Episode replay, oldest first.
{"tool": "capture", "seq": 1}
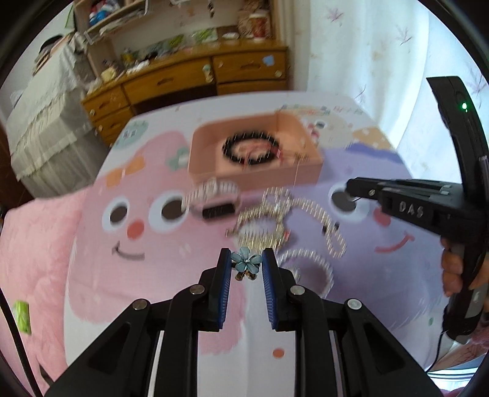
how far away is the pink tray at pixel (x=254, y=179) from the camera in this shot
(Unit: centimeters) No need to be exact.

That's 24 cm.

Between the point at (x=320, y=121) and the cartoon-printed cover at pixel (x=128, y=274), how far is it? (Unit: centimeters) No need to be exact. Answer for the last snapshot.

They're about 45 cm apart.

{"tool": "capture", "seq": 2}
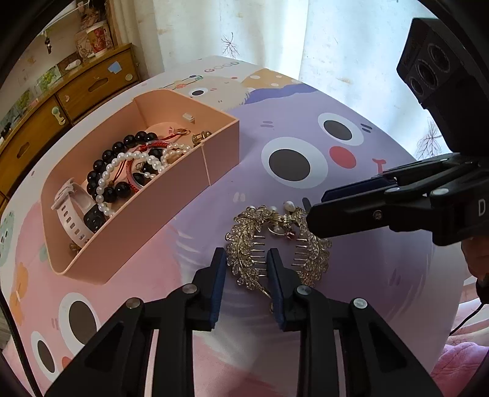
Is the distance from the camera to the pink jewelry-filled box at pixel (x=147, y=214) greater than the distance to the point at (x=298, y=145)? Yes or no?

No.

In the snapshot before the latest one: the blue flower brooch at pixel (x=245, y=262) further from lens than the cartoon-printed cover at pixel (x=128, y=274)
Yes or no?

No.

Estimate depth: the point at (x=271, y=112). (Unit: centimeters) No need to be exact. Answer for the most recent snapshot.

The point at (x=271, y=112) sits about 21 cm away.

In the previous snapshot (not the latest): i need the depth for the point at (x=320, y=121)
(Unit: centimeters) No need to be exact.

Its depth is about 35 cm.

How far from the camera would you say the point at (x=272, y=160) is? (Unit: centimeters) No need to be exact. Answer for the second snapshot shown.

The point at (x=272, y=160) sits about 17 cm away.

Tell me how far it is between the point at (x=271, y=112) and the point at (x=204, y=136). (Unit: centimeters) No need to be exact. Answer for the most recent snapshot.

The distance is about 10 cm.

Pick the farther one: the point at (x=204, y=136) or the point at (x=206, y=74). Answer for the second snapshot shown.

I think the point at (x=206, y=74).

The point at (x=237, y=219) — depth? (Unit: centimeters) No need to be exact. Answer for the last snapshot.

14 cm.

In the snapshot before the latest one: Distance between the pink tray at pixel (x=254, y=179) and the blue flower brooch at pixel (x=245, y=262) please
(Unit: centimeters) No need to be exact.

~14 cm

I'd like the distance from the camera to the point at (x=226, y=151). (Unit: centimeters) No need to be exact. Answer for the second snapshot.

I'd estimate 14 cm.

